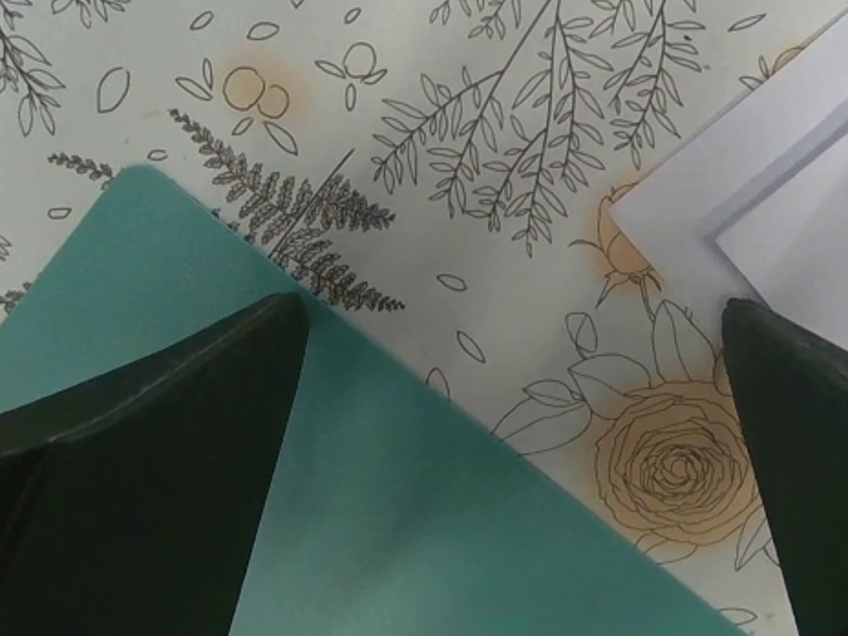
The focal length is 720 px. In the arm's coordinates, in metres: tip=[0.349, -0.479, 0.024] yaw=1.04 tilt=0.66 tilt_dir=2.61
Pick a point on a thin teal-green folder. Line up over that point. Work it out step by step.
Thin teal-green folder: pixel (412, 541)
Spot straight below the gripper: (511, 309)
Offset right in the image: about -0.023 m
Offset up in the image: about -0.059 m
Image right, in the arm's axes = (cos(yaw), sin(yaw)) = (cos(1.04), sin(1.04)) = (0.506, 0.862)
Image up, in the arm's axes = (-sin(yaw), cos(yaw)) = (-0.862, 0.506)
Move = offset right * image right + offset up * image up = -0.023 * (0.506, 0.862) + (-0.059) * (-0.862, 0.506) = (0.039, -0.050) m
New position = tip + move = (0.349, -0.479) + (0.039, -0.050) = (0.388, -0.529) m
Distance to move = sqrt(0.039^2 + (-0.050)^2) = 0.063 m
Lined up before moving (within 0.02 m)? 0.063 >= 0.02, so no
